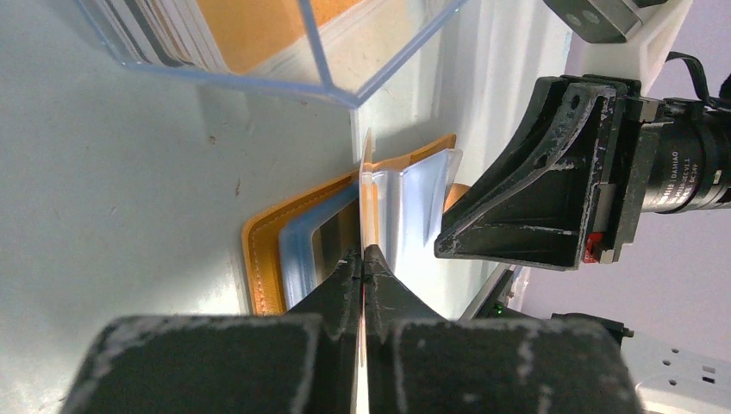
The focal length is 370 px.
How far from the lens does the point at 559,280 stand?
711 mm

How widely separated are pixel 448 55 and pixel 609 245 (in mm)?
141

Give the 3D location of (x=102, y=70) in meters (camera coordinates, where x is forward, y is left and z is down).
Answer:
(0.080, 0.058, -0.030)

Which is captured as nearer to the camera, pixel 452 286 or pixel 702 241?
pixel 452 286

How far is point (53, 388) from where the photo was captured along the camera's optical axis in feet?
0.284

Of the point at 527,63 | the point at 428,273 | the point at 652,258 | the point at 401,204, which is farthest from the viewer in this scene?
the point at 652,258

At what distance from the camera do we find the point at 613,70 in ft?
0.654

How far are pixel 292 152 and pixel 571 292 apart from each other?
2.400 ft

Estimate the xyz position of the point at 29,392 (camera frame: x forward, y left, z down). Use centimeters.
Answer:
(8.3, 7.6, 4.2)

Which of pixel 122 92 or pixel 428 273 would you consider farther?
pixel 428 273

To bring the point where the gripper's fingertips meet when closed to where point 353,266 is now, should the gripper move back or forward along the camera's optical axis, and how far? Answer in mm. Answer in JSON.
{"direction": "back", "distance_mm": 32}

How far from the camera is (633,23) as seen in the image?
17.4 cm

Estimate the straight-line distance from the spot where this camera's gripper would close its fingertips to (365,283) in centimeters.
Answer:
4.6

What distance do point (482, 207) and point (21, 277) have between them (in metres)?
0.191

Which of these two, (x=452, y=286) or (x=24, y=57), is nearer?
(x=24, y=57)

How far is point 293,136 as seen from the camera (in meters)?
0.132

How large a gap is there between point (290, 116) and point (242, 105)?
21 millimetres

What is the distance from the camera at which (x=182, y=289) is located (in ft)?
0.357

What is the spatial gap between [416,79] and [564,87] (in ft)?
0.284

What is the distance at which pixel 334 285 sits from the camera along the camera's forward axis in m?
0.101

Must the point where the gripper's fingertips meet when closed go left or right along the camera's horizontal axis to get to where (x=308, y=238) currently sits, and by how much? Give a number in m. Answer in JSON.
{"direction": "left", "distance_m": 0.021}

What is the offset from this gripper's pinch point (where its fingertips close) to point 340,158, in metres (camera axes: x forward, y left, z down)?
(0.008, 0.010, -0.040)

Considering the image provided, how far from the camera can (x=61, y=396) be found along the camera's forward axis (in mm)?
88

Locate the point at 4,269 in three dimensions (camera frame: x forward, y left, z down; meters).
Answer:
(0.074, 0.074, 0.013)

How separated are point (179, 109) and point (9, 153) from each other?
0.117 ft

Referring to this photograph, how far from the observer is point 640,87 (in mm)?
189

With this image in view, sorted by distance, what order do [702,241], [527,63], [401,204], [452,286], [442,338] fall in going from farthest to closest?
[702,241], [527,63], [452,286], [401,204], [442,338]
